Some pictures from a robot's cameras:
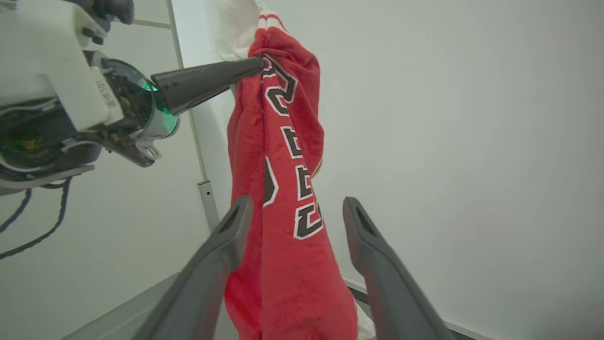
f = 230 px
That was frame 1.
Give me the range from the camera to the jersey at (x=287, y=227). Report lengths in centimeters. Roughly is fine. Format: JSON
{"estimate_cm": 16}
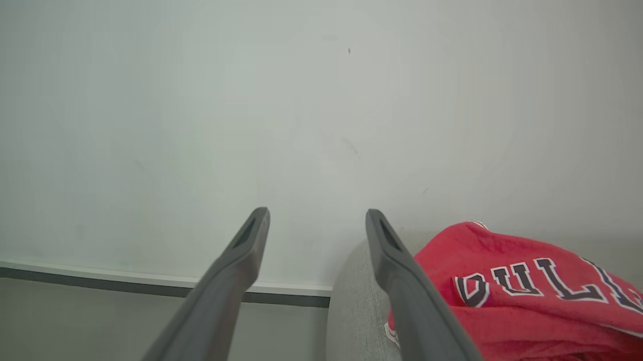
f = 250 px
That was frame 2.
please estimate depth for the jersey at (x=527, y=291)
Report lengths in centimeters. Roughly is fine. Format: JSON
{"estimate_cm": 16}
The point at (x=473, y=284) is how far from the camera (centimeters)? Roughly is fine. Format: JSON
{"estimate_cm": 18}
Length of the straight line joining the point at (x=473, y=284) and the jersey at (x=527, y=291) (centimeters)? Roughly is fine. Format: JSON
{"estimate_cm": 3}
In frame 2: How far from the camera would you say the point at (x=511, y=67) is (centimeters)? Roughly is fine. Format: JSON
{"estimate_cm": 40}
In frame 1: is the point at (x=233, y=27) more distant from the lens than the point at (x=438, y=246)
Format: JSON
{"estimate": false}
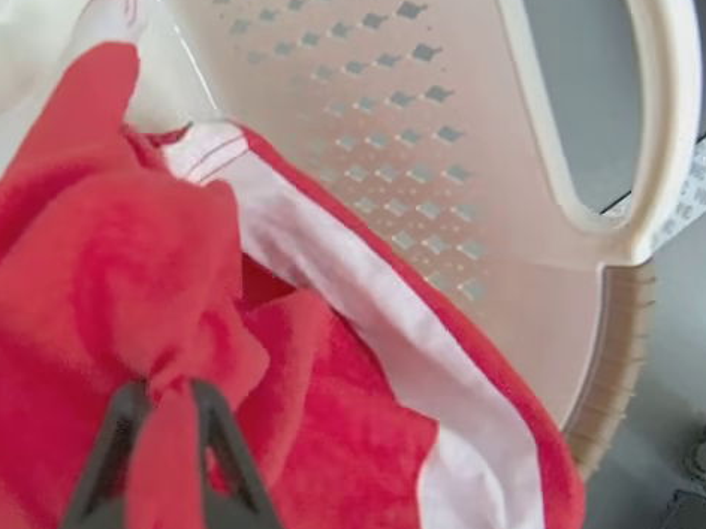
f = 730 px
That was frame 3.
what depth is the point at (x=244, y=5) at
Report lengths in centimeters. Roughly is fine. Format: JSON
{"estimate_cm": 27}
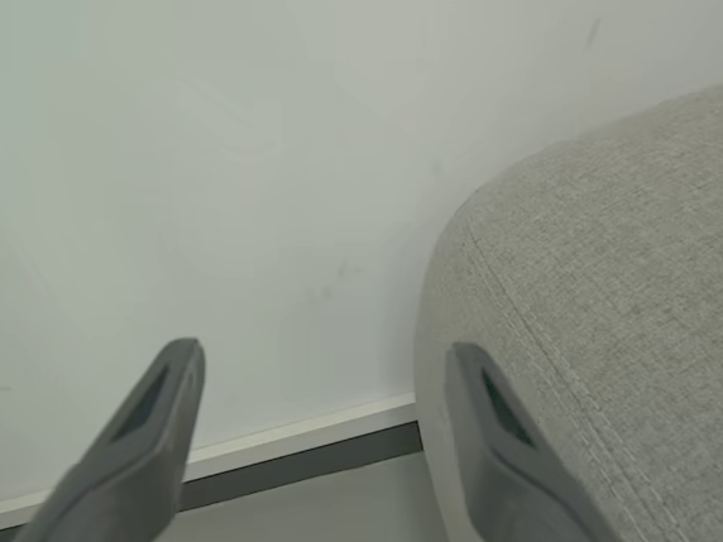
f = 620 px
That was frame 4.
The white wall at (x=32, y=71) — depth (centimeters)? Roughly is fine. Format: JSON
{"estimate_cm": 40}
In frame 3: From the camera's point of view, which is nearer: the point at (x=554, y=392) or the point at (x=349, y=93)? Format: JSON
{"estimate": "point at (x=554, y=392)"}
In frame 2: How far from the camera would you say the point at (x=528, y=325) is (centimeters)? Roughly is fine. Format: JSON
{"estimate_cm": 15}
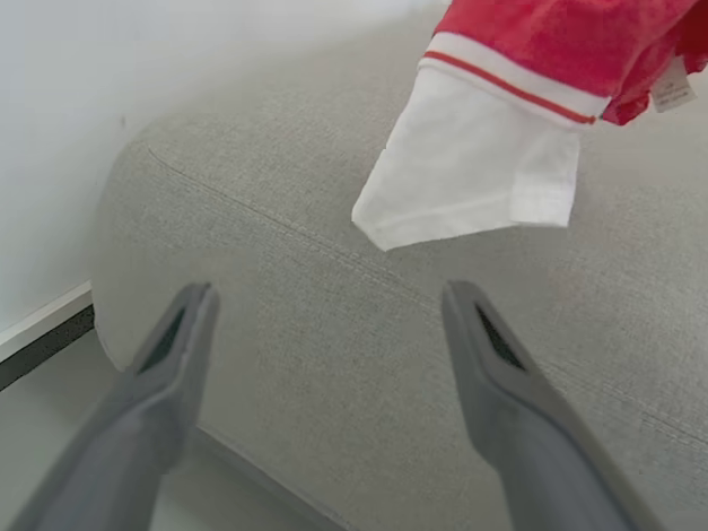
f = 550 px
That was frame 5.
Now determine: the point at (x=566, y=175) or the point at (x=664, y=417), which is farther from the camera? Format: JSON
{"estimate": "point at (x=664, y=417)"}
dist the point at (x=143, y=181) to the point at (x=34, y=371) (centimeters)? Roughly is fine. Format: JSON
{"estimate_cm": 34}
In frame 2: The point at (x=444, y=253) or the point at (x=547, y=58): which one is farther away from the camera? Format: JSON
{"estimate": "point at (x=547, y=58)"}
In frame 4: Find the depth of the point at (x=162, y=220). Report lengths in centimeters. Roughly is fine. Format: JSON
{"estimate_cm": 46}
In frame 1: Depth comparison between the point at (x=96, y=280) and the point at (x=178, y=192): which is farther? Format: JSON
{"estimate": "point at (x=178, y=192)"}
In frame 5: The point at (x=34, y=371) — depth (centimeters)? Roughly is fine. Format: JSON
{"estimate_cm": 61}
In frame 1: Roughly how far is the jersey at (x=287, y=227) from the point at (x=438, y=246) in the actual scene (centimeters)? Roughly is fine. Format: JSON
{"estimate_cm": 53}
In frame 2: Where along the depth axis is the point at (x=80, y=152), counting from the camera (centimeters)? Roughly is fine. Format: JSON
{"estimate_cm": 48}
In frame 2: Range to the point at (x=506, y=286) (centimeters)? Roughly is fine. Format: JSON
{"estimate_cm": 19}
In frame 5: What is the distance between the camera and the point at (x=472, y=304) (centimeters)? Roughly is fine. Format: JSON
{"estimate_cm": 10}
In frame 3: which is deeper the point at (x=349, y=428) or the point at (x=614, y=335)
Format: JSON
{"estimate": "point at (x=614, y=335)"}
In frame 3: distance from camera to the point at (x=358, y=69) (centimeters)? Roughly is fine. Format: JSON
{"estimate_cm": 25}
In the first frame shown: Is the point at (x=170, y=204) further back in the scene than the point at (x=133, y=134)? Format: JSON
{"estimate": true}
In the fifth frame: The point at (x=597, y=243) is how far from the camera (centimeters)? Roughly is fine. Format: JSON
{"estimate_cm": 39}
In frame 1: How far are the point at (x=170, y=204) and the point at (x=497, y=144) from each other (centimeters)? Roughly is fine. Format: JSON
{"estimate_cm": 92}
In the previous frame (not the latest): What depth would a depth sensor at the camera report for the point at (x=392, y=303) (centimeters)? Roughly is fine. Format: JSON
{"estimate_cm": 53}
